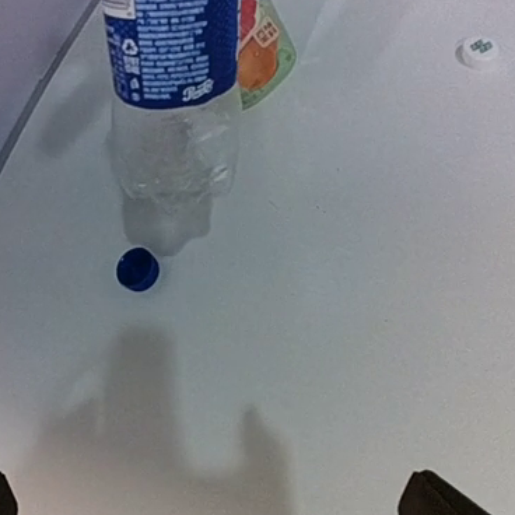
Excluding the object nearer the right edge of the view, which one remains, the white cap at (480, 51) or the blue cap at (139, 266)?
the blue cap
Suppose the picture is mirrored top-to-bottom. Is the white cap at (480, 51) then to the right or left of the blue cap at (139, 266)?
right
